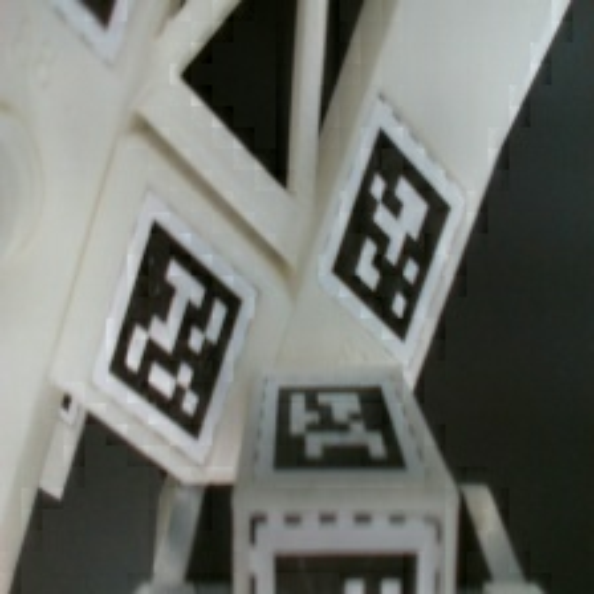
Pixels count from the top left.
What's the z-distance of the point at (460, 59) from the camera? Reply in plain English.
90 millimetres.
depth from camera for the point at (311, 144)
Reply in plain English.
93 millimetres.
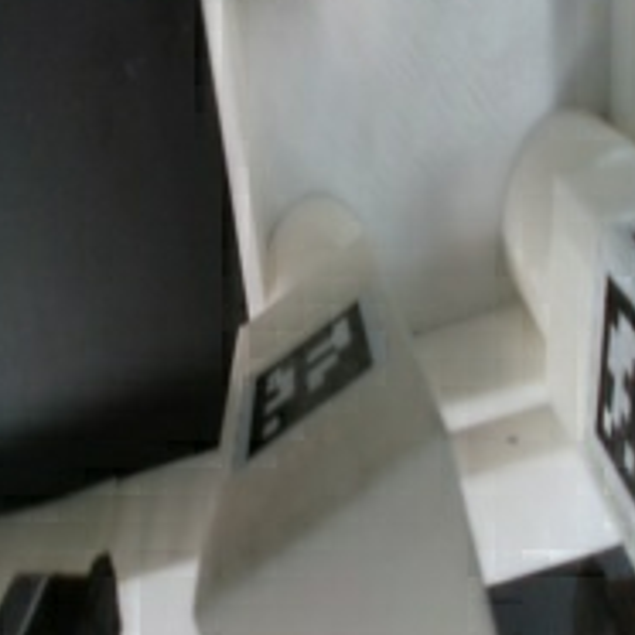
What's the z-distance of the point at (230, 80) from the camera? Reply in plain English.
112 millimetres.
depth from camera for the point at (285, 257)
Reply in plain English.
137 millimetres.
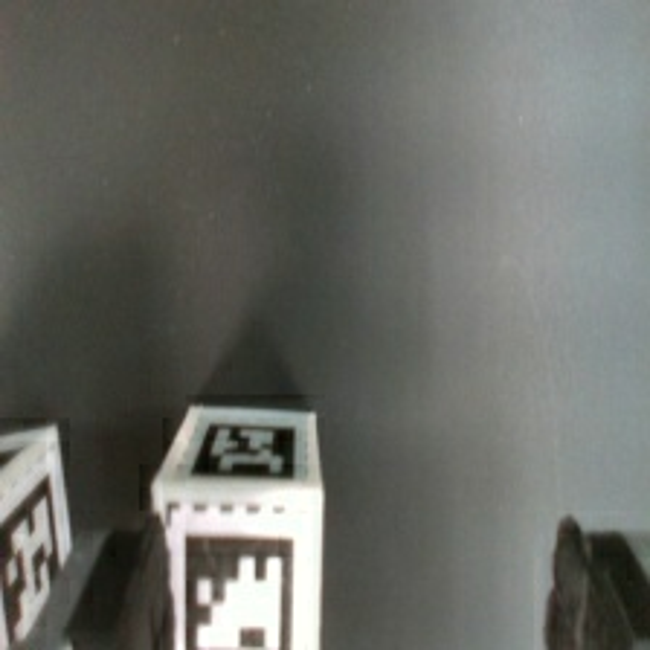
What's the z-distance of the point at (599, 433) from the camera? Reply in plain English.
119 millimetres.
depth from camera for the point at (529, 387)
Reply in plain English.
117 millimetres.
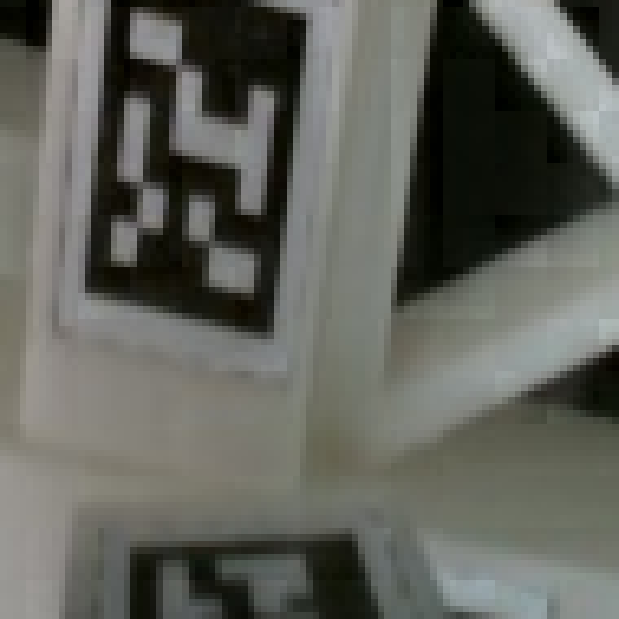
What's the z-distance of the point at (283, 361) from the camera? Reply in plain English.
121 millimetres.
depth from camera for the point at (316, 172)
Reply in plain English.
117 millimetres.
